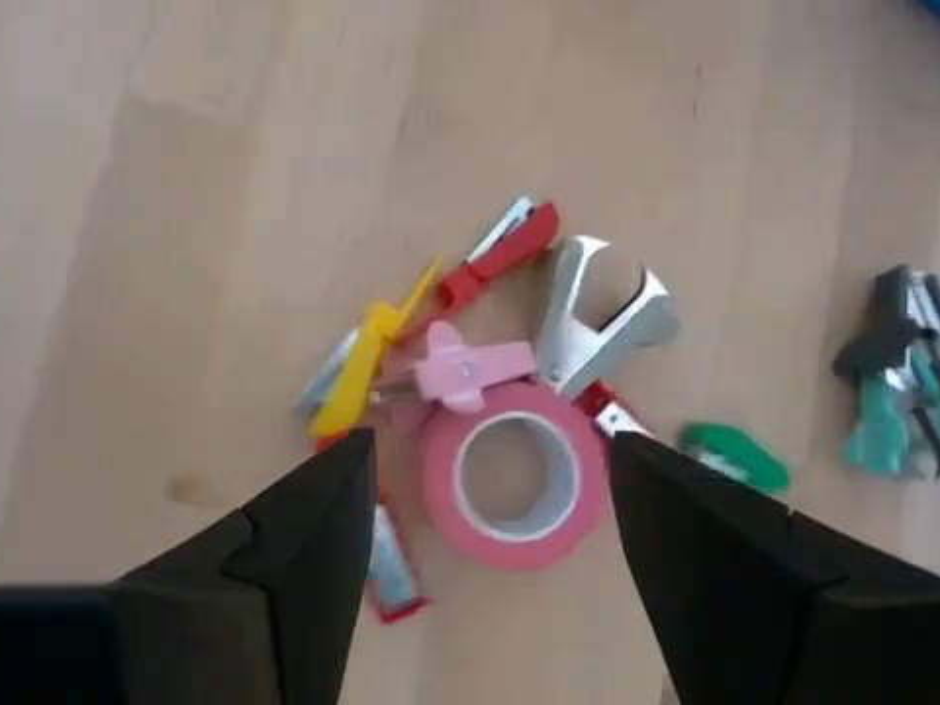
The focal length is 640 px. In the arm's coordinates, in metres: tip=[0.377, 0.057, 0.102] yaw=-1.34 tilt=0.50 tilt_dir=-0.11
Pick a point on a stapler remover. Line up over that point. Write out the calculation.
Stapler remover: pixel (580, 345)
Spot straight below the gripper: (419, 441)
Offset right in the image ≈ 0.056 m
Offset up in the image ≈ 0.032 m
Image right, in the arm's axes = (cos(yaw), sin(yaw)) = (cos(-1.34), sin(-1.34)) = (0.229, -0.973)
Image up, in the arm's axes = (-sin(yaw), cos(yaw)) = (0.973, 0.229)
Move = offset right × image right + offset up × image up = 0.056 × (0.229, -0.973) + 0.032 × (0.973, 0.229) = (0.044, -0.047) m
Goal = tip + move = (0.377, 0.057) + (0.044, -0.047) = (0.421, 0.010) m
Length of the move = √(0.044² + (-0.047)²) = 0.064 m
Lined up before moving (within 0.02 m)? 0.064 ≥ 0.02, so no
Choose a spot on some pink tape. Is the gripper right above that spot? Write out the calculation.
Pink tape: pixel (500, 486)
Spot straight below the gripper: (419, 441)
Offset right in the image ≈ 0.031 m
Offset up in the image ≈ -0.017 m
Image right, in the arm's axes = (cos(yaw), sin(yaw)) = (cos(-1.34), sin(-1.34)) = (0.229, -0.973)
Image up, in the arm's axes = (-sin(yaw), cos(yaw)) = (0.973, 0.229)
Move = offset right × image right + offset up × image up = 0.031 × (0.229, -0.973) + (-0.017) × (0.973, 0.229) = (-0.009, -0.034) m
Goal = tip + move = (0.377, 0.057) + (-0.009, -0.034) = (0.368, 0.023) m
Length of the move = √((-0.009)² + (-0.034)²) = 0.035 m
Lined up (within 0.02 m)? 0.035 ≥ 0.02, so no
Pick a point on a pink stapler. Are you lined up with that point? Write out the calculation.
Pink stapler: pixel (463, 373)
Spot straight below the gripper: (419, 441)
Offset right in the image ≈ 0.009 m
Offset up in the image ≈ 0.021 m
Image right, in the arm's axes = (cos(yaw), sin(yaw)) = (cos(-1.34), sin(-1.34)) = (0.229, -0.973)
Image up, in the arm's axes = (-sin(yaw), cos(yaw)) = (0.973, 0.229)
Move = offset right × image right + offset up × image up = 0.009 × (0.229, -0.973) + 0.021 × (0.973, 0.229) = (0.022, -0.004) m
Goal = tip + move = (0.377, 0.057) + (0.022, -0.004) = (0.399, 0.053) m
Length of the move = √(0.022² + (-0.004)²) = 0.022 m
Lined up (within 0.02 m)? 0.022 ≥ 0.02, so no
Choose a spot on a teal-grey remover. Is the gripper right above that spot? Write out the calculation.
Teal-grey remover: pixel (919, 369)
Spot straight below the gripper: (419, 441)
Offset right in the image ≈ 0.195 m
Offset up in the image ≈ 0.027 m
Image right, in the arm's axes = (cos(yaw), sin(yaw)) = (cos(-1.34), sin(-1.34)) = (0.229, -0.973)
Image up, in the arm's axes = (-sin(yaw), cos(yaw)) = (0.973, 0.229)
Move = offset right × image right + offset up × image up = 0.195 × (0.229, -0.973) + 0.027 × (0.973, 0.229) = (0.071, -0.184) m
Goal = tip + move = (0.377, 0.057) + (0.071, -0.184) = (0.448, -0.127) m
Length of the move = √(0.071² + (-0.184)²) = 0.197 m
Lined up (within 0.02 m)? 0.197 ≥ 0.02, so no
